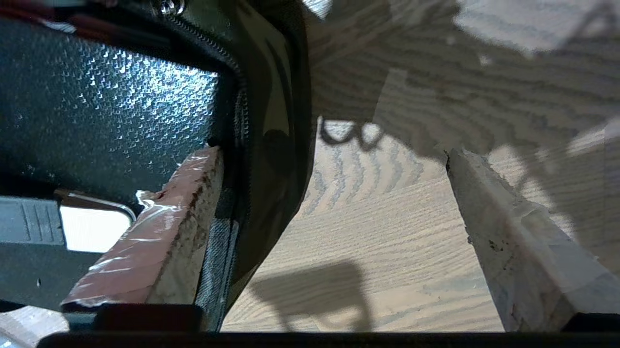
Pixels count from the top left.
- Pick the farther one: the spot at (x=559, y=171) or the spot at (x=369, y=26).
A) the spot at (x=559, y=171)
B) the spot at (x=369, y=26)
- A)
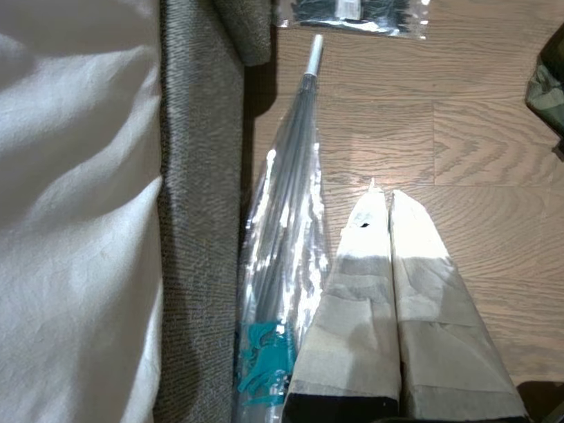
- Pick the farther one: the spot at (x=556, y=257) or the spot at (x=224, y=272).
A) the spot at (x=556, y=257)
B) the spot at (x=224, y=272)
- A)
